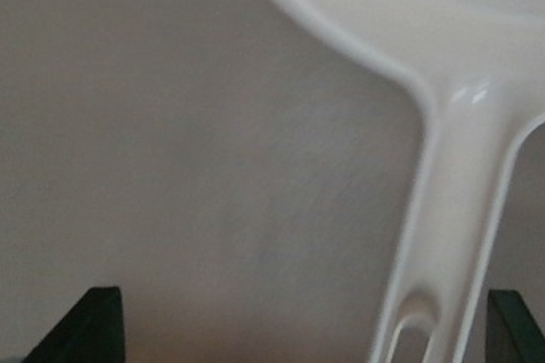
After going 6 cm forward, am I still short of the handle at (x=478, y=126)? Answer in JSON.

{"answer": true}

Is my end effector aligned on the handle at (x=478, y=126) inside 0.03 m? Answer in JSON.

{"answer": false}

